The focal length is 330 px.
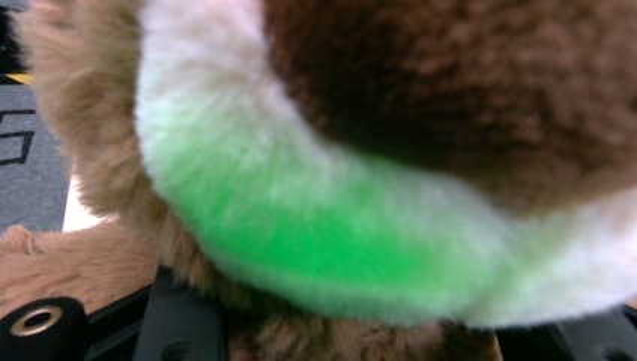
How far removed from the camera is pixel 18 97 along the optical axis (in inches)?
41.09

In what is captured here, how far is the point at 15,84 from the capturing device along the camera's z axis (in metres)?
1.07

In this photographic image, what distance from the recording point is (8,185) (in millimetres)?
891
